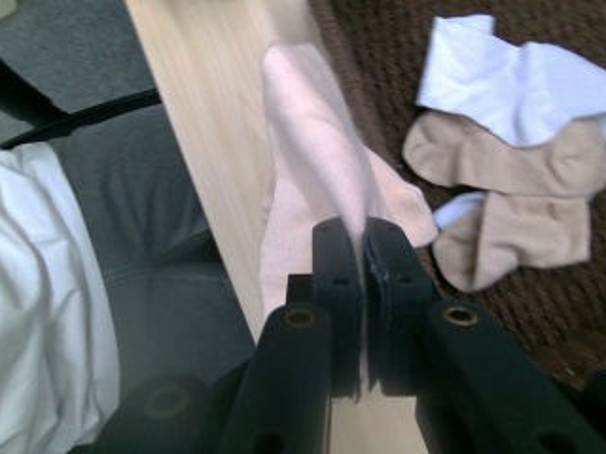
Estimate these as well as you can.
Operator: Need depth of the point at (481, 87) from the camera. I need it in cm. No need to be exact.
Robot: 33
Operator: Judging from the image, how far is the point at (559, 159) from the point at (434, 258), in cm? No need to be exact.
Robot: 12
Operator: Find the depth of the point at (36, 103). I need it in cm. No need to be exact.
Robot: 60
Operator: how much behind the point at (559, 159) is the point at (358, 424)
I need it in cm. No need to be exact.
Robot: 5
Operator: What's the depth of the point at (434, 258) in this frame, in cm? No need to be exact.
Robot: 33
Operator: whether the point at (525, 36) is farther from the viewer than the point at (16, 63)
True or false?
Robot: False
